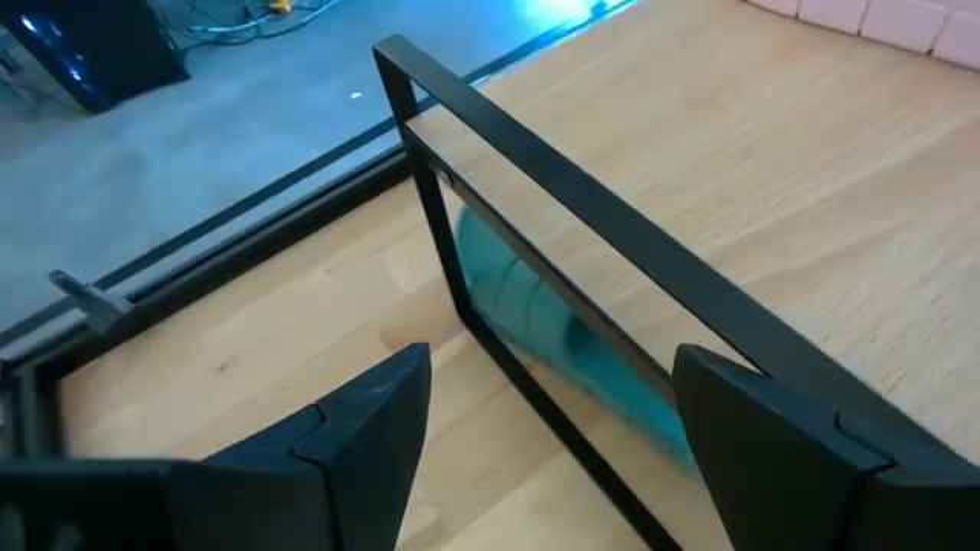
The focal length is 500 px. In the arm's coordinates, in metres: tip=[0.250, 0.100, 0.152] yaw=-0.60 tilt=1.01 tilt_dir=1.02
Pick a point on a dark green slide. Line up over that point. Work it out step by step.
Dark green slide: pixel (525, 311)
Where the gripper would land: (542, 531)
Error right in the picture ≈ -0.003 m
Error up in the picture ≈ 0.114 m
Picture right, in the arm's axes = (cos(yaw), sin(yaw)) = (cos(-0.60), sin(-0.60)) = (0.825, -0.565)
Picture up, in the arm's axes = (-sin(yaw), cos(yaw)) = (0.565, 0.825)
Move = error right × picture right + error up × picture up = -0.003 × (0.825, -0.565) + 0.114 × (0.565, 0.825) = (0.062, 0.096) m
New position = tip + move = (0.250, 0.100) + (0.062, 0.096) = (0.312, 0.196) m
Distance to move = √(0.062² + 0.096²) = 0.114 m
Lined up before the move (within 0.02 m)? 0.114 ≥ 0.02, so no
